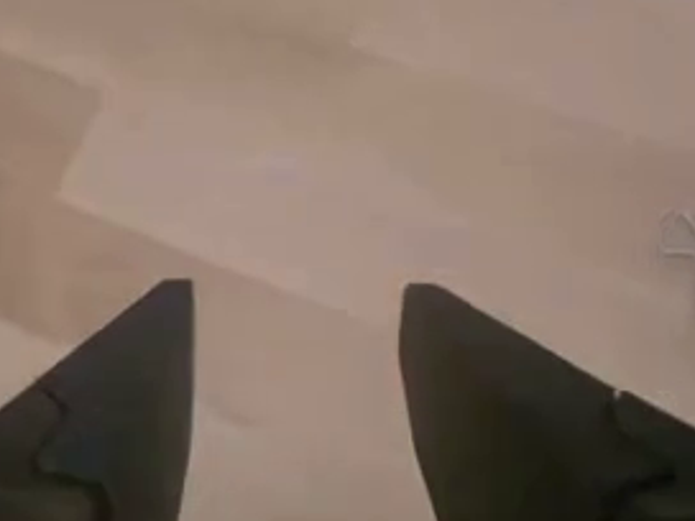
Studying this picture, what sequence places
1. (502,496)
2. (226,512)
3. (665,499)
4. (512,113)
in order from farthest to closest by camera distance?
(512,113), (226,512), (502,496), (665,499)

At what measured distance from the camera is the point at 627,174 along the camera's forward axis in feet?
0.961

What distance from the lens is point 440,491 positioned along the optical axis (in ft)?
0.319

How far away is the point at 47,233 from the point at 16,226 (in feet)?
0.042

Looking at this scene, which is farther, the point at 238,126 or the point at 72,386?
the point at 238,126

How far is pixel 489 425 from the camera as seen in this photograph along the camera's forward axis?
0.270ft

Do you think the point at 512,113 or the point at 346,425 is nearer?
the point at 346,425

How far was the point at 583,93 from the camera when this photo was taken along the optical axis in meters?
0.301

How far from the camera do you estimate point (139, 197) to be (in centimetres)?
29.5

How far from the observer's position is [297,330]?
281 mm

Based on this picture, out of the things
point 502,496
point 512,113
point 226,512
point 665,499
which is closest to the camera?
point 665,499

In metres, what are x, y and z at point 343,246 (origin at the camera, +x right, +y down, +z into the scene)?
(-0.002, -0.005, 0.289)

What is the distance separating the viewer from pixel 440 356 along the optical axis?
0.305 ft

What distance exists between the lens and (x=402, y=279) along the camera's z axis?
285mm

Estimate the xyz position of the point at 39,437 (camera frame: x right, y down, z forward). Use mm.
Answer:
(-24, 14, 63)

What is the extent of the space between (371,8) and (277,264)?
0.105 metres

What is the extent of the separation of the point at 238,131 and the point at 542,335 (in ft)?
0.409

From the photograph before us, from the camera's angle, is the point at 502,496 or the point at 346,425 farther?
the point at 346,425

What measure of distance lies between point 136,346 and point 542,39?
0.850 feet

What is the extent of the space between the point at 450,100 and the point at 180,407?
9.18 inches

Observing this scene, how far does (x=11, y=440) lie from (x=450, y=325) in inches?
1.88

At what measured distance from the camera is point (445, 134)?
11.76 inches

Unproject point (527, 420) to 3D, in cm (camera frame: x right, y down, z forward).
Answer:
(1.5, 1.3, 7.5)
